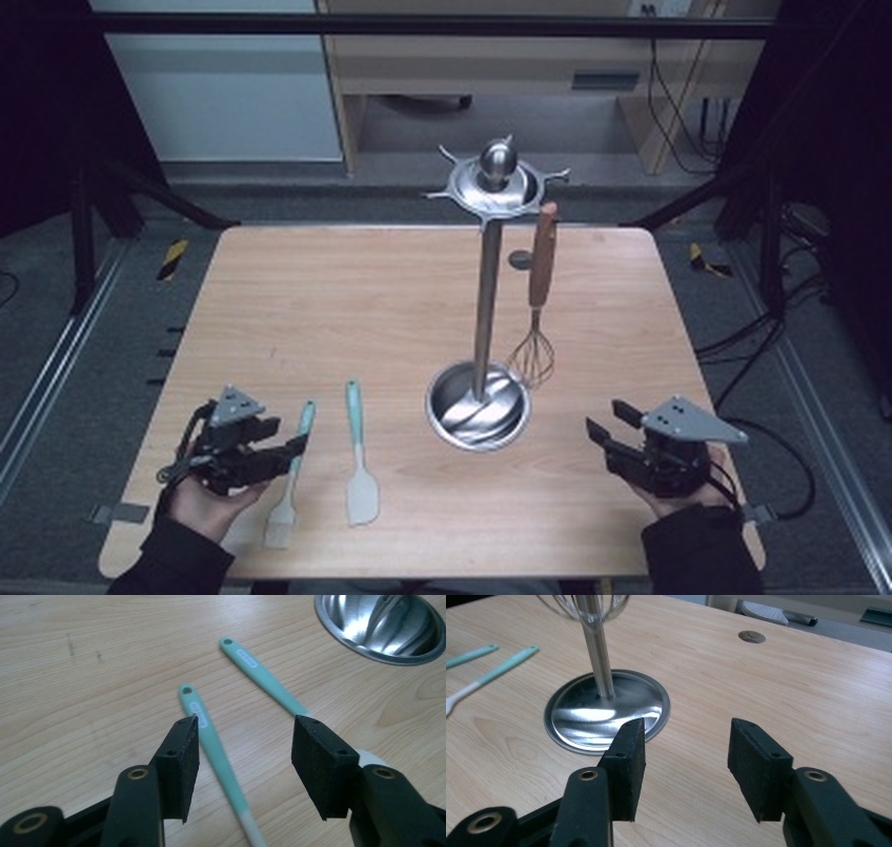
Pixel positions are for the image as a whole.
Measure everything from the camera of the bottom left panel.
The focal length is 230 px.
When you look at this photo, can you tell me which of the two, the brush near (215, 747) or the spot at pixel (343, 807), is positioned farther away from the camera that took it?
brush near (215, 747)
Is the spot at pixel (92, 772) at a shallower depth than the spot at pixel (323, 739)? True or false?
false
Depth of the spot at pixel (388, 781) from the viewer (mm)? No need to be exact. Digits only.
61
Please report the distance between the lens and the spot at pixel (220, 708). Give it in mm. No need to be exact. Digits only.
184
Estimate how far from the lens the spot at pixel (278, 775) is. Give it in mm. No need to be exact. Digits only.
163
